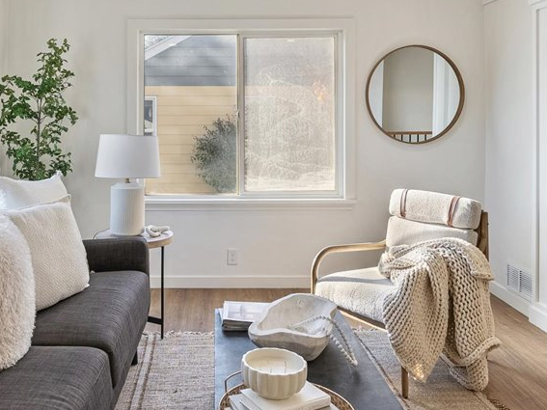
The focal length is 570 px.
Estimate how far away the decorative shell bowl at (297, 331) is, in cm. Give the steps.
Opposite edges: (252, 323), (327, 345)
Actual size ~ 31.2 cm
Size in the image = sqrt((327 - 252)**2 + (345 - 323)**2) = 78 px
Distance from the camera = focal length * actual size / size in the image = 570 * 31.2 / 78 = 228.0 cm
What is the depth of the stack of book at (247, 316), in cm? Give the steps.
Opposite edges: (217, 310), (266, 310)
Actual size ~ 21.3 cm
Size in the image = 266 - 217 = 49 px
Distance from the camera = focal length * actual size / size in the image = 570 * 21.3 / 49 = 247.8 cm
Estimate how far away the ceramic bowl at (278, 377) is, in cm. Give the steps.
Opposite edges: (241, 374), (307, 374)
Actual size ~ 19.5 cm
Size in the image = 307 - 241 = 66 px
Distance from the camera = focal length * actual size / size in the image = 570 * 19.5 / 66 = 168.4 cm
